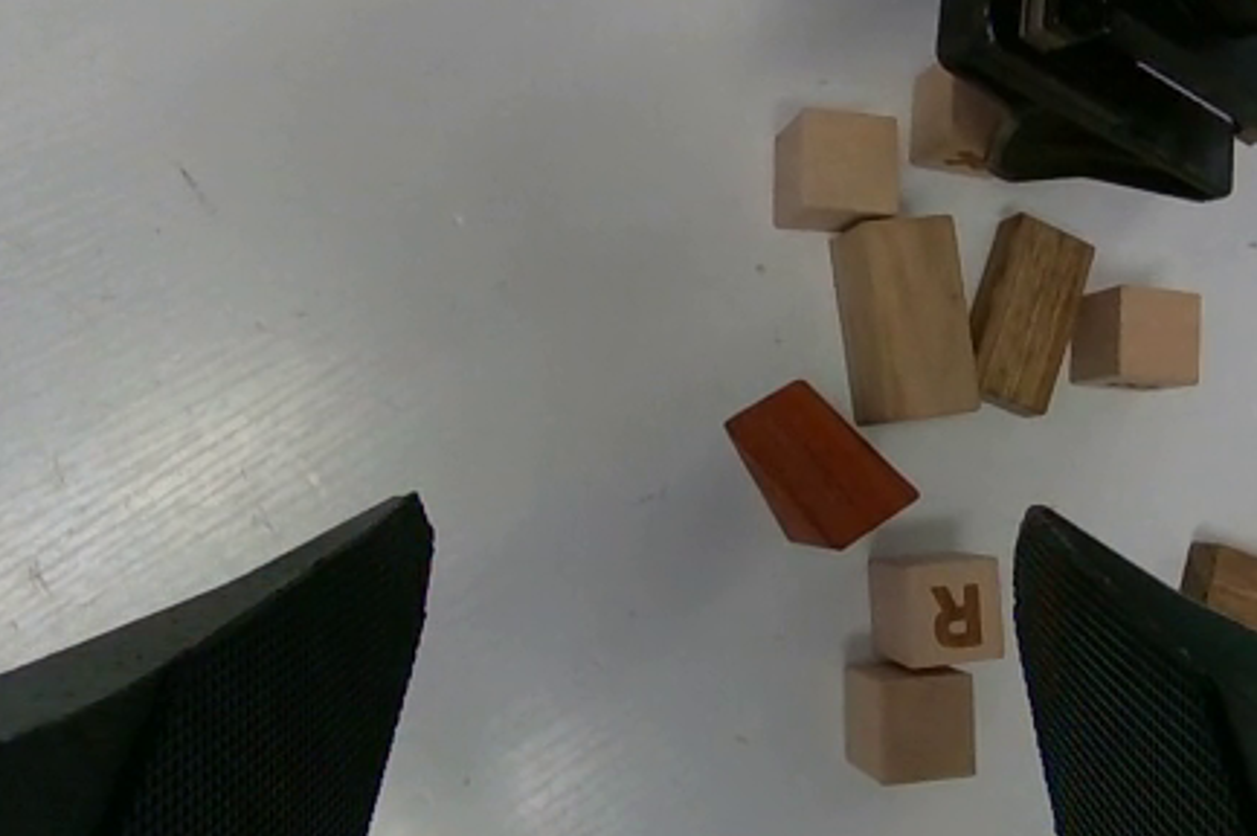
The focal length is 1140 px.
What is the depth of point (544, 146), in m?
0.337
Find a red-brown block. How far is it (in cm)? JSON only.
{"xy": [831, 489], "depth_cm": 32.3}
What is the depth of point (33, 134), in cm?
29.9
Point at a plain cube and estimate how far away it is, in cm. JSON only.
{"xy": [837, 155], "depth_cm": 33.0}
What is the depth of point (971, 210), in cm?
37.4
